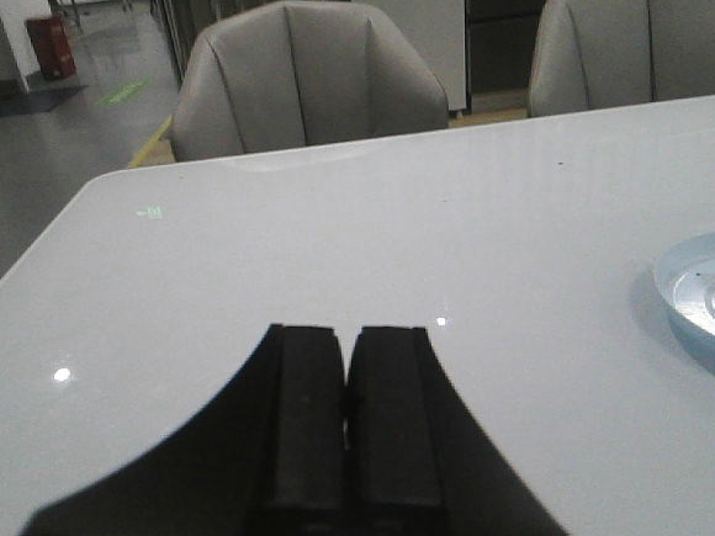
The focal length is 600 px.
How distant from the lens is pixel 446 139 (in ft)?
2.800

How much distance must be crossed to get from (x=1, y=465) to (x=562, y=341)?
383 millimetres

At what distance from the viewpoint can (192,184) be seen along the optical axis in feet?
2.635

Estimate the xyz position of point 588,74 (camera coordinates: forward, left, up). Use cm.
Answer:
(102.7, -39.3, 33.0)

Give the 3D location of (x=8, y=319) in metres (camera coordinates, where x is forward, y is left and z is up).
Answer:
(0.547, 0.315, -0.046)

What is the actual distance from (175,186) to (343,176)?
0.227 m

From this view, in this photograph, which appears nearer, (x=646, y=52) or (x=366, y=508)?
(x=366, y=508)

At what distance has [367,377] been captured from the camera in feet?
0.324

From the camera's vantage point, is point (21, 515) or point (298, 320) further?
point (298, 320)

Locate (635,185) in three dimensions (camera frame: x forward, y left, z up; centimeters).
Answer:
(65.6, -29.9, 8.9)

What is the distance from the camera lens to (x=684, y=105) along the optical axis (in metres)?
0.873

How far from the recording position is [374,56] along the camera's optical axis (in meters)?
1.096

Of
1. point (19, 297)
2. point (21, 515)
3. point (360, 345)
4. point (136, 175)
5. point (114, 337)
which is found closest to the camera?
point (360, 345)

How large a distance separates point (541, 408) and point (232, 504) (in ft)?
1.144

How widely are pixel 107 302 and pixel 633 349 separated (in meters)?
0.439

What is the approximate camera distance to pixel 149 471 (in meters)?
0.074

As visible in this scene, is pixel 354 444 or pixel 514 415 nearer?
pixel 354 444

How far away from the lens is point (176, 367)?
0.460 meters

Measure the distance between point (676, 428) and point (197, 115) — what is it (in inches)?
34.89

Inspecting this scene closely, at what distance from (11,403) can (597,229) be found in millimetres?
514

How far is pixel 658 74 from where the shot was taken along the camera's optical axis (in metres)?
1.053

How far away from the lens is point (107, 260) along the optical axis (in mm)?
627

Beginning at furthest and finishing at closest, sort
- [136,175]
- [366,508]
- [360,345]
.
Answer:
[136,175]
[360,345]
[366,508]
